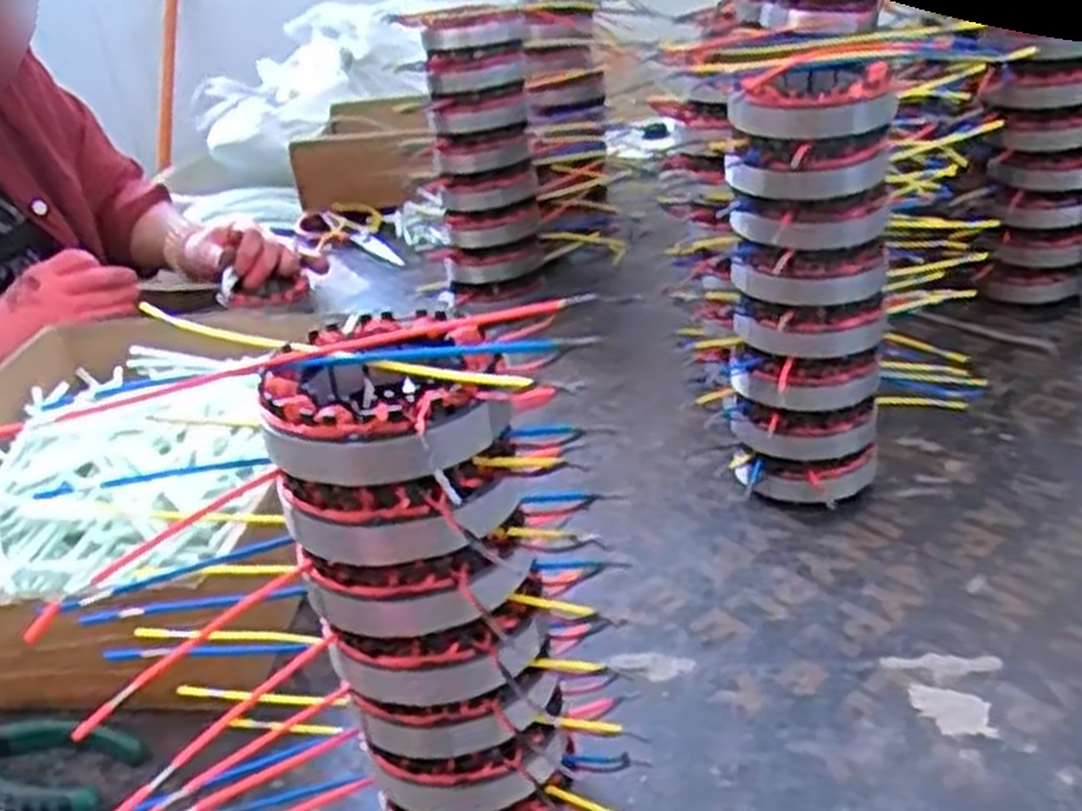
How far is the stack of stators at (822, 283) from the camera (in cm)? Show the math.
Edge pixels: (814, 65), (794, 504)
Real size ≈ 25.5 cm
Size in pixels = √((814 - 794)² + (504 - 65)²) = 439 px
Focal length ≈ 1060 px
Depth = focal length · real size / size in pixels = 1060 · 25.5 / 439 = 61.6 cm
